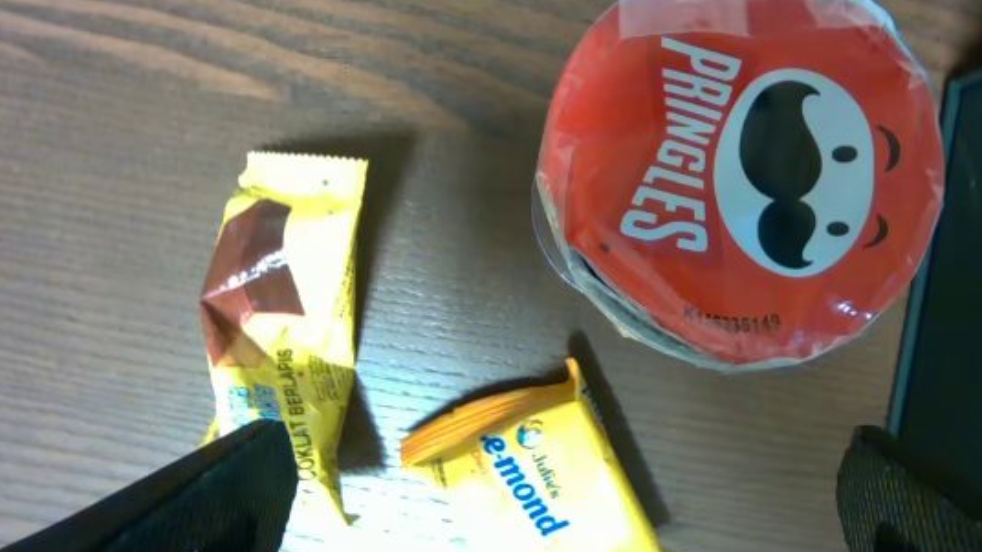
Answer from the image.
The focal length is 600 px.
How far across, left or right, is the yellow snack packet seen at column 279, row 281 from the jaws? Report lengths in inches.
3.1 in left

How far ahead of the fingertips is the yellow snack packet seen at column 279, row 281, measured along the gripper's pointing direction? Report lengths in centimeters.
7.2 cm

